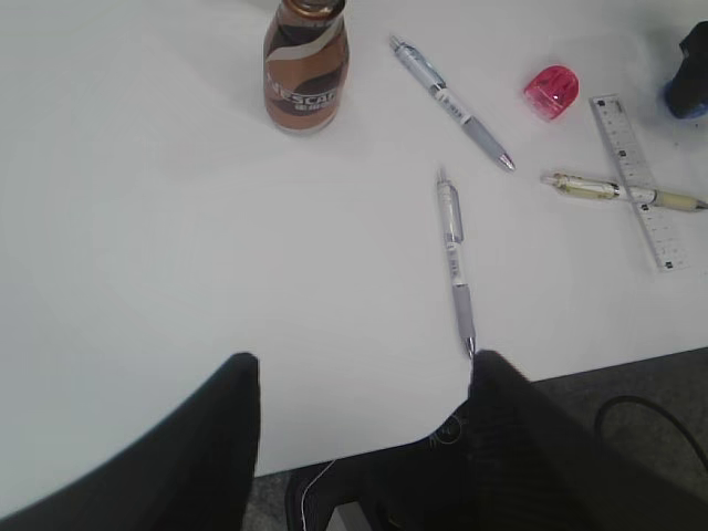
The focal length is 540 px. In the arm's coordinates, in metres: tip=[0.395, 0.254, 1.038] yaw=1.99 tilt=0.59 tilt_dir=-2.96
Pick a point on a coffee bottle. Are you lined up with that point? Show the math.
Coffee bottle: at (305, 49)
Spot straight below the gripper: (298, 370)
Gap right in the image ≈ -0.007 m
Gap up in the image ≈ 0.186 m
Image right, in the arm's axes = (cos(yaw), sin(yaw)) = (cos(1.99), sin(1.99)) = (-0.407, 0.913)
Image up, in the arm's axes = (-sin(yaw), cos(yaw)) = (-0.913, -0.407)
Move = gap right · image right + gap up · image up = -0.007 · (-0.407, 0.913) + 0.186 · (-0.913, -0.407) = (-0.167, -0.082) m
Goal = tip + move = (0.395, 0.254) + (-0.167, -0.082) = (0.228, 0.172) m
Length of the move = √((-0.167)² + (-0.082)²) = 0.186 m
Lined up (within 0.02 m)? 0.186 ≥ 0.02, so no
